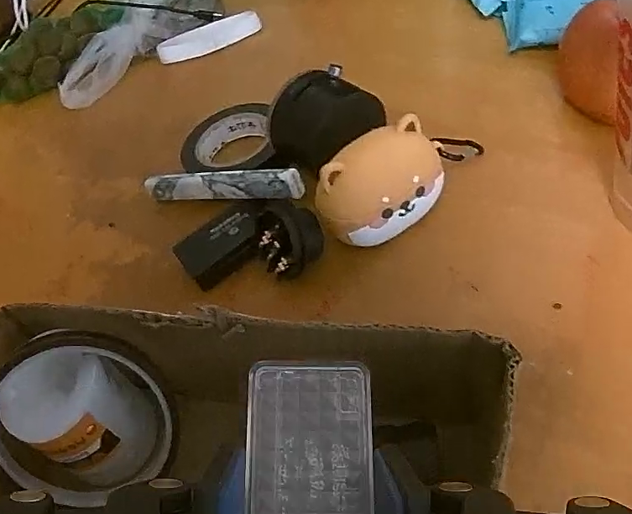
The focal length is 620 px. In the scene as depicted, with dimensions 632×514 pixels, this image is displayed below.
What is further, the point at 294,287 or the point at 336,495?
the point at 294,287

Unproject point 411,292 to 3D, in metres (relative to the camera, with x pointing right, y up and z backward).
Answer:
(0.048, -0.018, -0.312)

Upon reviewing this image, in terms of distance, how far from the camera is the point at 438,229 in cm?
33.3

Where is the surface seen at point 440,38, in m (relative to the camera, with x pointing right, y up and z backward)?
(0.093, 0.165, -0.447)

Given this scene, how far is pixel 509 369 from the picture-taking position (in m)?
0.191

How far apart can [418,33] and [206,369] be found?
0.317 meters

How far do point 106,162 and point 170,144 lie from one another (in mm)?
55

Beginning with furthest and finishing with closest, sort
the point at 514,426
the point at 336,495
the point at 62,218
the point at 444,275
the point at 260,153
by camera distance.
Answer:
1. the point at 62,218
2. the point at 260,153
3. the point at 444,275
4. the point at 514,426
5. the point at 336,495

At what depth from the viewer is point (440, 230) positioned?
33.3cm

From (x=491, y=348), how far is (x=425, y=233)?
13.9 cm

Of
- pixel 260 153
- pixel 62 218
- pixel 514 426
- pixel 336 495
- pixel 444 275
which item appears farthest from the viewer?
pixel 62 218

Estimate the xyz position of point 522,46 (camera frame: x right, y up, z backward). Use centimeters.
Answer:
(14.3, 14.9, -40.6)

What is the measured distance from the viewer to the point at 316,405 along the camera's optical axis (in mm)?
147

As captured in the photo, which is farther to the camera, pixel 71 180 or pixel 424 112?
pixel 71 180

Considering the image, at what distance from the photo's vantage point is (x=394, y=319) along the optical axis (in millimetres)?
305

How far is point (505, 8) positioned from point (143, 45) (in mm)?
311

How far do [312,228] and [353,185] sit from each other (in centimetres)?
3.3

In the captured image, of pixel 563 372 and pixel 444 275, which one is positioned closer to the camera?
pixel 563 372

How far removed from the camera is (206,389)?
282mm

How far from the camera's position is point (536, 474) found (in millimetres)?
239

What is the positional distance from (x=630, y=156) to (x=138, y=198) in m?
0.305

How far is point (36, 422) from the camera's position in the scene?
23.8cm

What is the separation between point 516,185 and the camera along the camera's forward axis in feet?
1.111
